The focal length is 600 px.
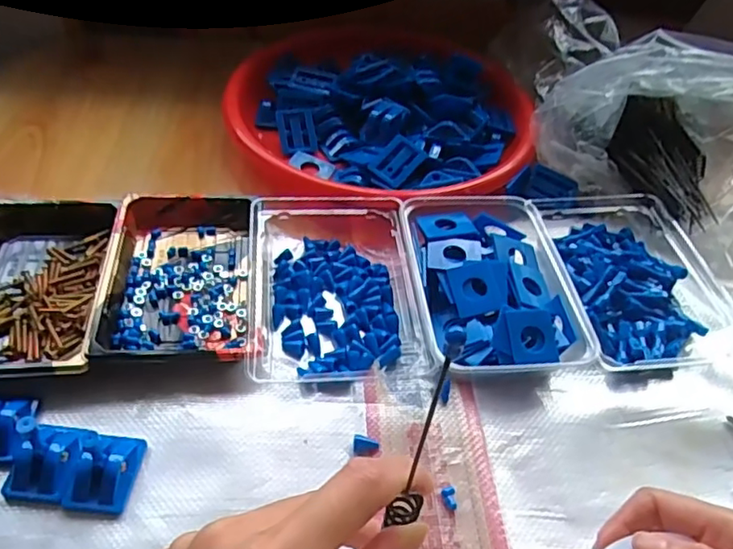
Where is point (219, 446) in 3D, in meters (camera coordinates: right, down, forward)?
(-0.090, 0.105, 0.363)

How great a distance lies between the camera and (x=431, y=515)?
34.1 cm

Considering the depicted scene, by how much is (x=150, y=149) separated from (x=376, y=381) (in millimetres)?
331

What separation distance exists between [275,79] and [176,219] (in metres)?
0.208

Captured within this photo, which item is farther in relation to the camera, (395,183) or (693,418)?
(395,183)

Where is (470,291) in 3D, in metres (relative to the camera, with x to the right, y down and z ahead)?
(0.075, 0.012, 0.431)

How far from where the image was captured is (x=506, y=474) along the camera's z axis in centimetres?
36.4

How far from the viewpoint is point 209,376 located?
0.394m

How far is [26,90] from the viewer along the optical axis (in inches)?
24.53

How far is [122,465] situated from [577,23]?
54.9 centimetres

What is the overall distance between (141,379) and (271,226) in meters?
0.169

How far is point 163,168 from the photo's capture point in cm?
54.8

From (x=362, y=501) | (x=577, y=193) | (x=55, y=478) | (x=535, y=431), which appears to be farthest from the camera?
(x=577, y=193)

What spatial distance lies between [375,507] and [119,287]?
0.298m

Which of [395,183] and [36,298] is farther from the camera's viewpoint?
[395,183]

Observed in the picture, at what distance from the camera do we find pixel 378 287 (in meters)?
0.455

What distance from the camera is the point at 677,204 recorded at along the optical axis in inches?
20.24

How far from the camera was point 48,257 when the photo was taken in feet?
1.509

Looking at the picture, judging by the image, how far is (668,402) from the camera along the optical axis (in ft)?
1.338

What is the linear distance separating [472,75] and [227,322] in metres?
0.367

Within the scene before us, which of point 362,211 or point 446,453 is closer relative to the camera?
point 446,453

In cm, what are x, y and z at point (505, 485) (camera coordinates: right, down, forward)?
(8.4, 12.7, 35.8)

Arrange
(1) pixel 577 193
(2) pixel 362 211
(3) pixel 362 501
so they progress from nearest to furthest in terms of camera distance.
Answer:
(3) pixel 362 501 → (2) pixel 362 211 → (1) pixel 577 193
